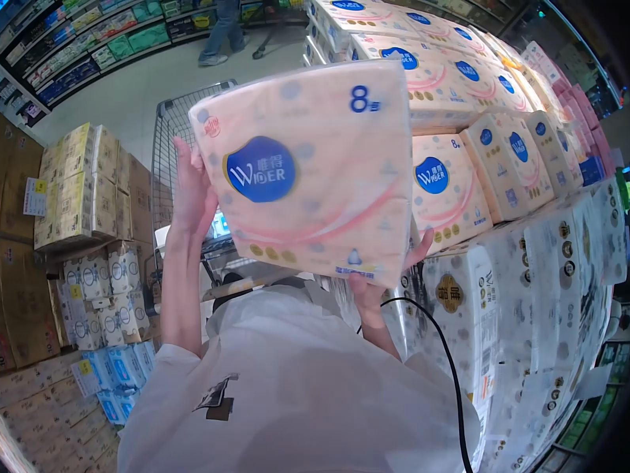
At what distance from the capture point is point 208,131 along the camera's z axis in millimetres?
254

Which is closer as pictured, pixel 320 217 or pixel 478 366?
pixel 320 217

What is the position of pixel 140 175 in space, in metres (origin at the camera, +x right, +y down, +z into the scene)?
(-0.857, -0.315, 0.949)

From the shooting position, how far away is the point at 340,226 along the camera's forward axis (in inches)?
10.42

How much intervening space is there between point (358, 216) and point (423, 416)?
23.6cm

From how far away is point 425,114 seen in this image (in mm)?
429

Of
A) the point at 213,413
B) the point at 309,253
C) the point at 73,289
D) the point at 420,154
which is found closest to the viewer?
the point at 213,413

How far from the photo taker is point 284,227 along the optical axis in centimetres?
30.0

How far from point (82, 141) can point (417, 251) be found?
987 mm

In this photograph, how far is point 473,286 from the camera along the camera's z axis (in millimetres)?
358

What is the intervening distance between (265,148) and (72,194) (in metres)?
0.733

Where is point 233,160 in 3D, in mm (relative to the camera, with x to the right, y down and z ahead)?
(-96, -92, 268)

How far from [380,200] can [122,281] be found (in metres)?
0.947

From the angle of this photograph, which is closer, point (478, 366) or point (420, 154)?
point (478, 366)

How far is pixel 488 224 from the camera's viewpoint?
476 mm

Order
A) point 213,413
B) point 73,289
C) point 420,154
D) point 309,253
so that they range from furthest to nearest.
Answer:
point 73,289 → point 420,154 → point 309,253 → point 213,413

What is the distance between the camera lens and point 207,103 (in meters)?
0.231

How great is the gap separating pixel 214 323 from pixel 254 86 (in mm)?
513

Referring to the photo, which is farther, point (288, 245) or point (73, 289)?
point (73, 289)

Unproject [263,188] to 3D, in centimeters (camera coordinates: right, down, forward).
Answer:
(-5.9, -5.6, 27.4)

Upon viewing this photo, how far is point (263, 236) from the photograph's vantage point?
325mm

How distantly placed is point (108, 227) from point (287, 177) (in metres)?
0.766

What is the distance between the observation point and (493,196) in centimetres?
47.1
